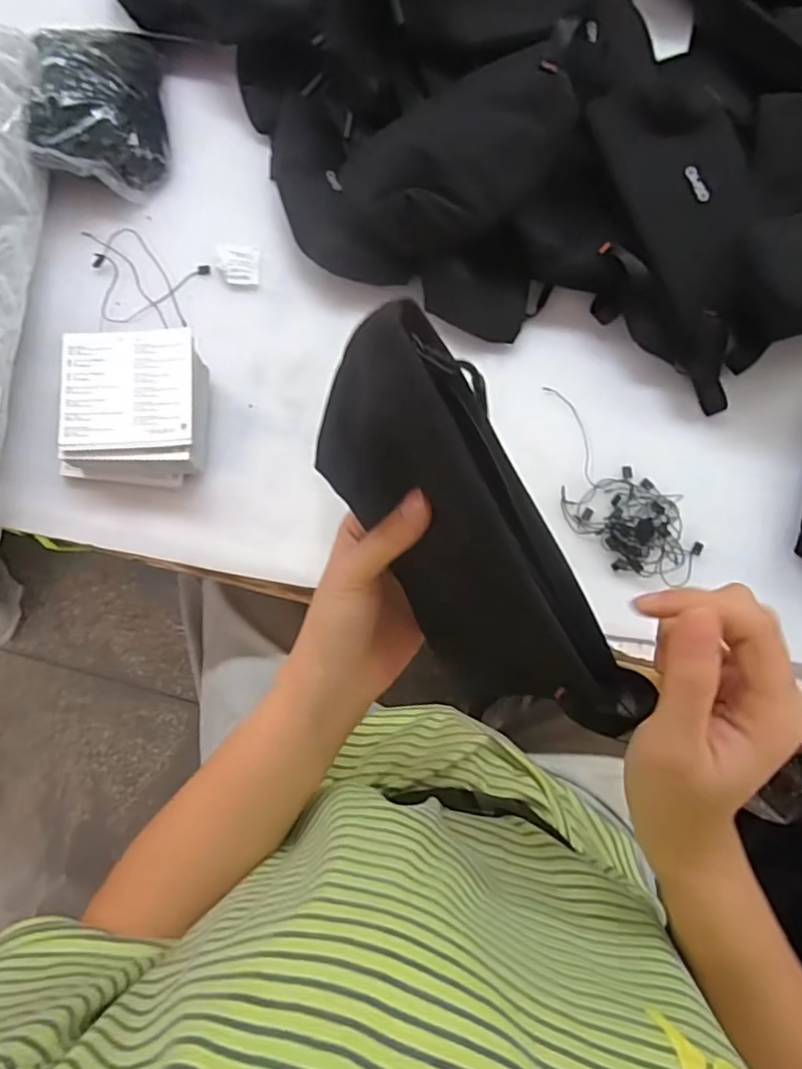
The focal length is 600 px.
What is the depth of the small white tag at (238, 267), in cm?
52.9
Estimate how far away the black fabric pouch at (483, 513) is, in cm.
26.5
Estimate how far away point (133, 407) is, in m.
0.455
